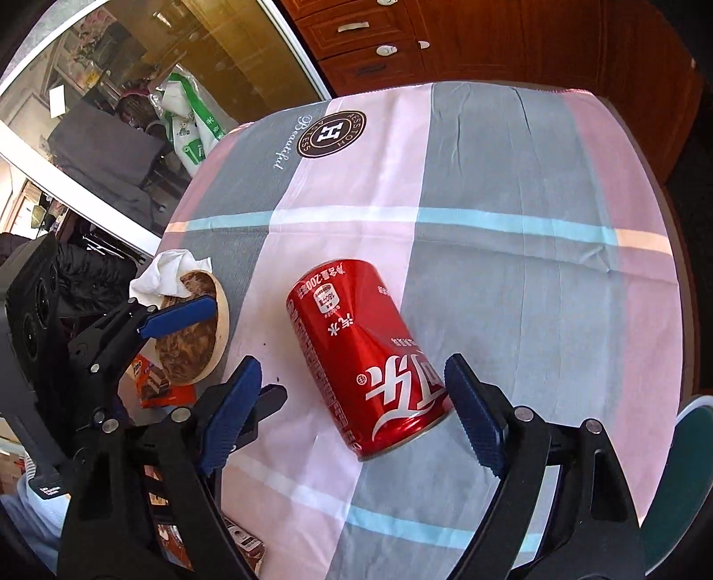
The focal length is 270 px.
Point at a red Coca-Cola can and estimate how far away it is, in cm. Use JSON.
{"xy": [368, 357], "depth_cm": 10.9}
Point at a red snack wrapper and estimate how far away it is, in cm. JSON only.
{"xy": [161, 391], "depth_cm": 19.9}
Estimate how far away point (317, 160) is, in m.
0.254
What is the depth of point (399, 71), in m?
0.834
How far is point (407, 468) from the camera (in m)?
0.132
